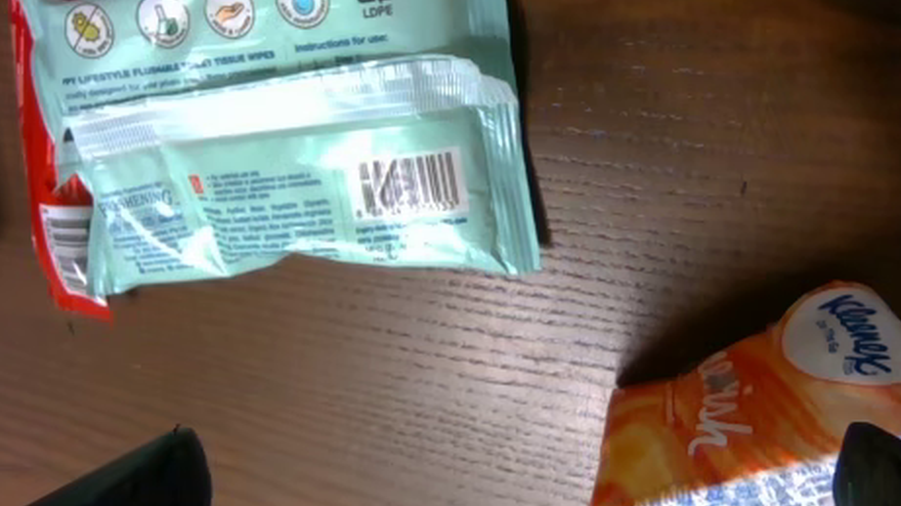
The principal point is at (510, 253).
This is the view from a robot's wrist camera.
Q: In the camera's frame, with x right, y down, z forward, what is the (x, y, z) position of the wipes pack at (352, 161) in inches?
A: (-1.5, -0.9, 6.0)
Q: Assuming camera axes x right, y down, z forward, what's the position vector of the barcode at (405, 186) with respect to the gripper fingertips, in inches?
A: (-1.0, -2.0, 2.3)
